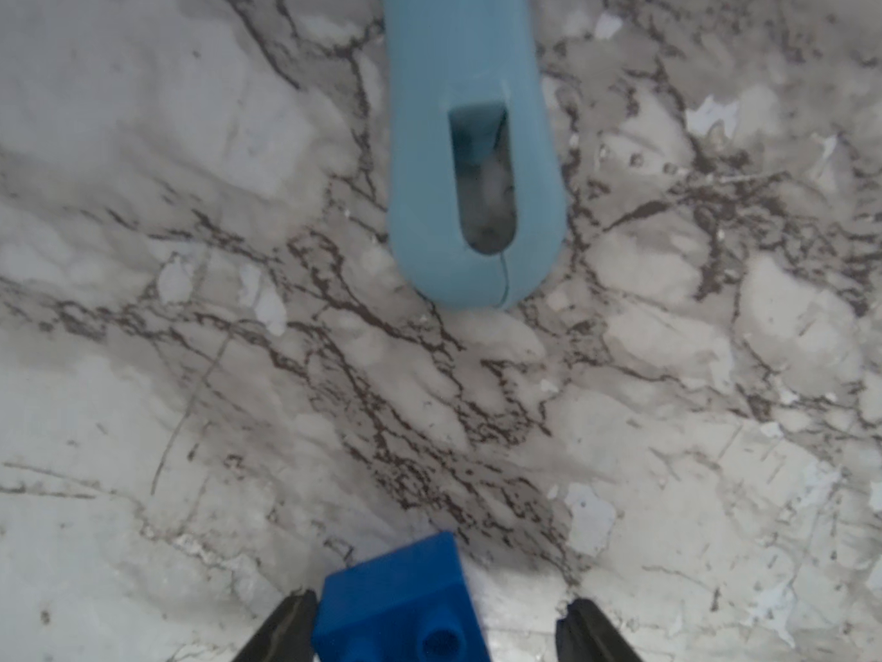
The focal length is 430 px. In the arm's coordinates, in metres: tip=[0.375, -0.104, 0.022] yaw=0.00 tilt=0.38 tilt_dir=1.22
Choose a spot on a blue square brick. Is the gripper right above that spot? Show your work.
Blue square brick: at (405, 644)
Going straight down, the gripper lands at: (433, 614)
Error right in the image ≈ -0.007 m
Error up in the image ≈ 0.003 m
Image right, in the arm's axes = (cos(yaw), sin(yaw)) = (cos(0.00), sin(0.00)) = (1.000, 0.000)
Image up, in the arm's axes = (-sin(yaw), cos(yaw)) = (0.000, 1.000)
Move = error right × image right + error up × image up = -0.007 × (1.000, 0.000) + 0.003 × (0.000, 1.000) = (-0.007, 0.003) m
Target = tip + move = (0.375, -0.104) + (-0.007, 0.003) = (0.368, -0.101) m
Length of the move = √((-0.007)² + 0.003²) = 0.008 m
Lined up (within 0.02 m)? 0.008 < 0.02, so yes
